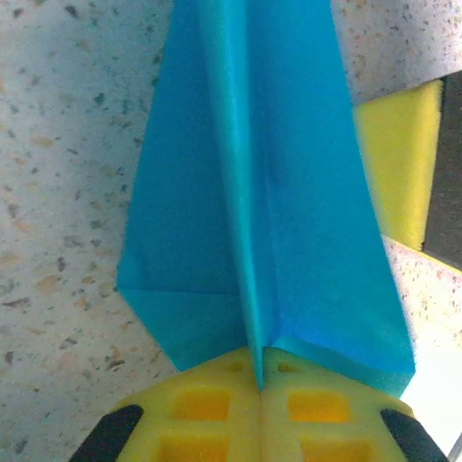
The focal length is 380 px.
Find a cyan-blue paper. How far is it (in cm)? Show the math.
Location: (260, 129)
Edge pixels: (133, 197), (369, 197)
Size in pixels = 369 - 133 = 236 px
Physical size ≈ 5.3 cm
Depth = focal length * physical size / size in pixels = 380 * 5.3 / 236 = 8.5 cm
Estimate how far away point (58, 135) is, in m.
0.074
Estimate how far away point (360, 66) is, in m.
0.127
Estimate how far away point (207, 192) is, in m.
0.083
